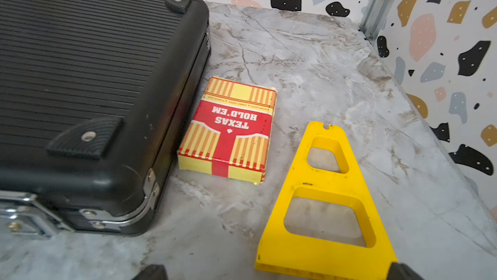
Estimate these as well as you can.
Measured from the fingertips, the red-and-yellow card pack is 12.4 centimetres away.
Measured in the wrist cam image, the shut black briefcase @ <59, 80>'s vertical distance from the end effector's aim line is 5.7 centimetres up.
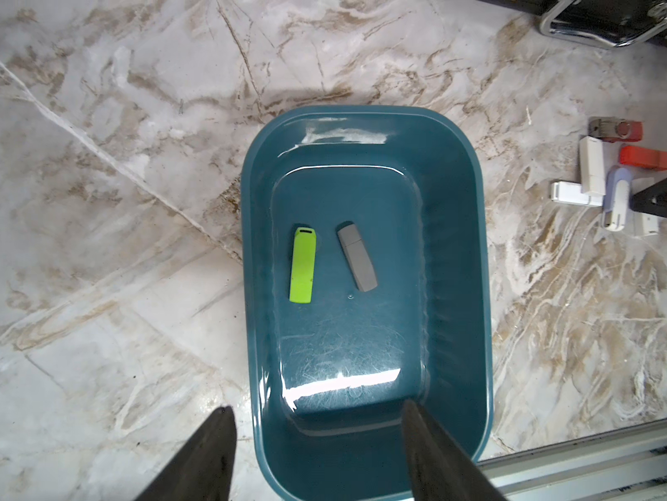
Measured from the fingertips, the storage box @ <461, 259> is 18.0 centimetres away.
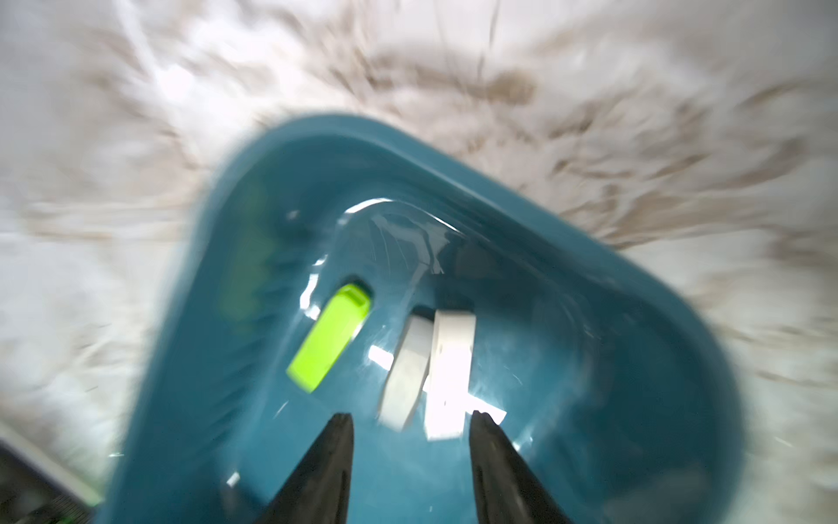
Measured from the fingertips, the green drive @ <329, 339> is 7.1 centimetres away.
